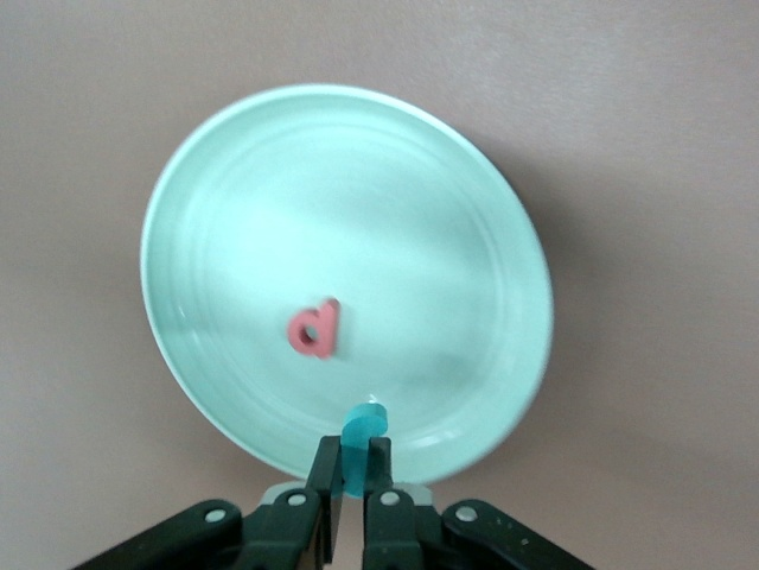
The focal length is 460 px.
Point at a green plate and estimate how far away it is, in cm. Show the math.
Pixel: (312, 195)
Endpoints: (141, 273), (549, 291)
Size in pixels = √((549 - 141)² + (291 - 273)²) = 408 px
True size ≈ 18.9 cm
Depth = focal length × true size / size in pixels = 460 × 18.9 / 408 = 21.3 cm
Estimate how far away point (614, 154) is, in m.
0.188
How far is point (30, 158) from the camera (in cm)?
24.8
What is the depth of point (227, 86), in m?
0.212
